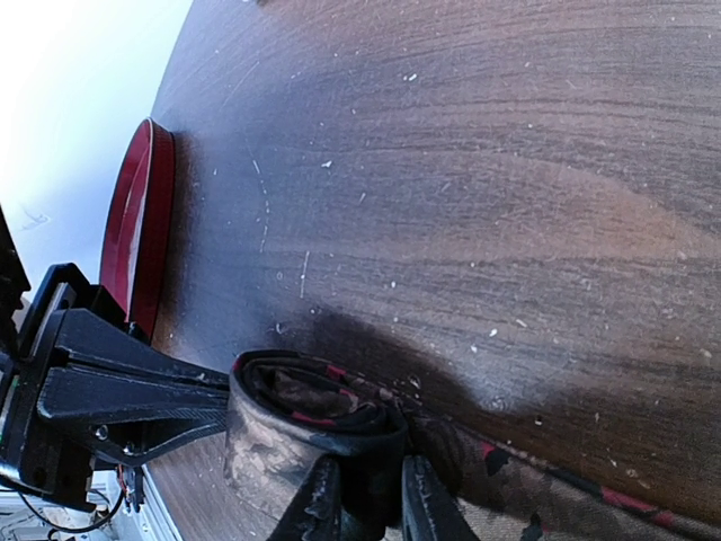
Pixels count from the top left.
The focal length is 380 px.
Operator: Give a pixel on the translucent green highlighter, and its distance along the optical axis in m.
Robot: Not found
Operator: Give a pixel on the loose roll, and its distance along the optical axis in m.
Robot: (x=295, y=434), 0.09 m
